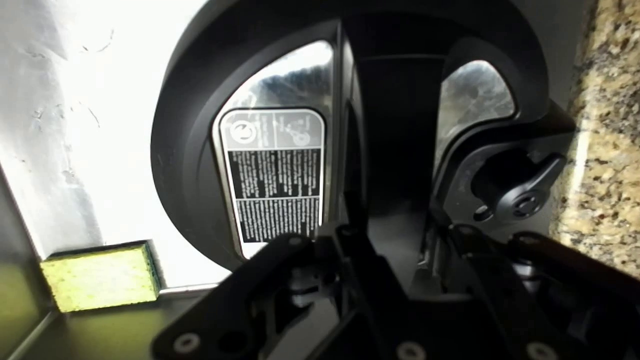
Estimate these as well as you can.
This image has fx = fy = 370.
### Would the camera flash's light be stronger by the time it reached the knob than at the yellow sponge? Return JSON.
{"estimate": "yes"}

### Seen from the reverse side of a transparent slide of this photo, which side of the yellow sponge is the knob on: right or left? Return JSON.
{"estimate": "left"}

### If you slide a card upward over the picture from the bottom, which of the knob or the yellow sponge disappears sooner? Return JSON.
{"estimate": "the yellow sponge"}

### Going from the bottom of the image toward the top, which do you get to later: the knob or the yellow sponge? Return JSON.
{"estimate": "the knob"}

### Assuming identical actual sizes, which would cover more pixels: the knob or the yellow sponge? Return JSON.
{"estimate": "the knob"}

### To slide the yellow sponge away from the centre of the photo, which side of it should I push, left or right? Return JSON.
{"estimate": "right"}

